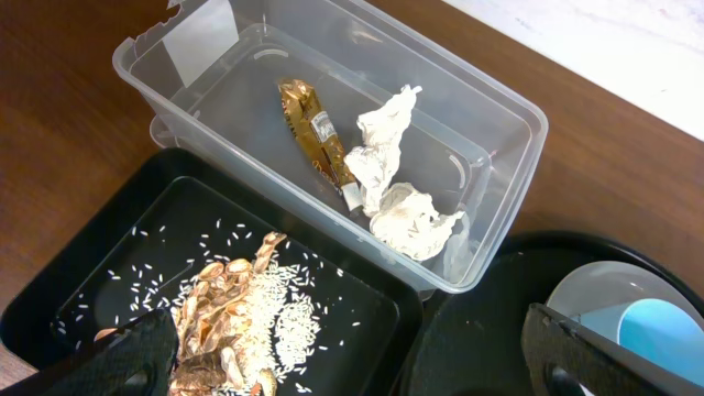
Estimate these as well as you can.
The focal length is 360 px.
please estimate depth for point (x=237, y=275)
Answer in a sentence. Answer: That's 31.4 centimeters.
How far away from the viewer does point (x=603, y=182) sit? Tell me briefly. Answer: Approximately 42.3 centimeters.
How far apart, point to point, are point (x=462, y=378) and point (x=562, y=273)? Answer in a sentence. Answer: My estimate is 15.4 centimeters.
